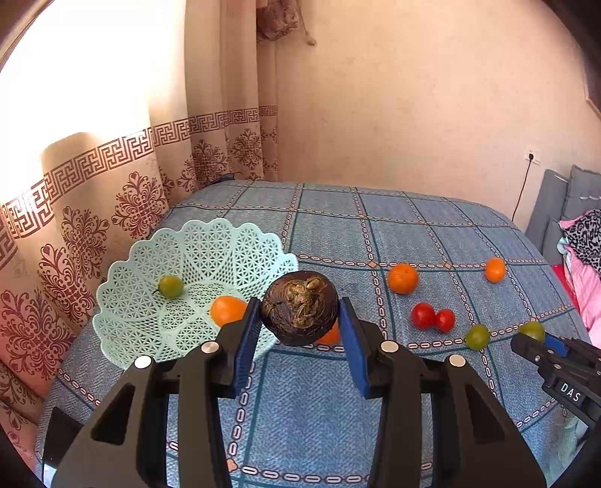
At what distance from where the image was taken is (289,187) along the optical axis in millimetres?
538

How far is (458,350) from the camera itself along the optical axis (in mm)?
190

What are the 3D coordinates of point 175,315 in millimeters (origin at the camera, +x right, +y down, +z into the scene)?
(-137, 78, 224)

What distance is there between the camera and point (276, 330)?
10.8 centimetres

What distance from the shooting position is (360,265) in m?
0.308

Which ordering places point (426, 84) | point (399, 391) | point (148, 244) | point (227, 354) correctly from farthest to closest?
point (426, 84) → point (148, 244) → point (227, 354) → point (399, 391)

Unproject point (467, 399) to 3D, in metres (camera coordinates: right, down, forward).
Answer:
(0.052, 0.047, 0.044)

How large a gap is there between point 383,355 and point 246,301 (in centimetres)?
20.3

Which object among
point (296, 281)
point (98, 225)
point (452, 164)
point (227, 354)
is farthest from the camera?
point (452, 164)

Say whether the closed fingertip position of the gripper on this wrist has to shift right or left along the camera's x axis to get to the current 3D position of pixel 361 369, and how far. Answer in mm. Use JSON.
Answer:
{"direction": "right", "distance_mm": 22}

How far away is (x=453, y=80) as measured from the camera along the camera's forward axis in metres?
0.721

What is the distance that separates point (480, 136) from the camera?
32.91 inches

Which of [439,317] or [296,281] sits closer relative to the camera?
[296,281]

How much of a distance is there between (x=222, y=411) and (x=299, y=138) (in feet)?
3.683

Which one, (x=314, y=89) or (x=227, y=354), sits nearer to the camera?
(x=227, y=354)

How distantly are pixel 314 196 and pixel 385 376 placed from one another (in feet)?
1.461

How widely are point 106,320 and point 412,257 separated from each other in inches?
15.64

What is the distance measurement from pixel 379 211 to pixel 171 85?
0.518m

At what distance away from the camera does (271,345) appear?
15.4 cm

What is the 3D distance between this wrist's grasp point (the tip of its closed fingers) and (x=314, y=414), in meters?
0.109

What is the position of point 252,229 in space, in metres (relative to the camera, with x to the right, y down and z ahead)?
(-0.055, -0.020, 0.277)

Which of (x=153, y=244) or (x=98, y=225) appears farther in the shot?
(x=98, y=225)

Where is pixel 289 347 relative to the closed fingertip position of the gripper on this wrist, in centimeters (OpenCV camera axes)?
(-0.8, 6.3, 7.6)

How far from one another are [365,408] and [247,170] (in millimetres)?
774

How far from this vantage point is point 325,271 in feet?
0.971

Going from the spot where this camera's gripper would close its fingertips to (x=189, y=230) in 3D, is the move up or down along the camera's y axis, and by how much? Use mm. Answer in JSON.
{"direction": "up", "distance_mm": 55}

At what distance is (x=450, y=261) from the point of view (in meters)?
0.308
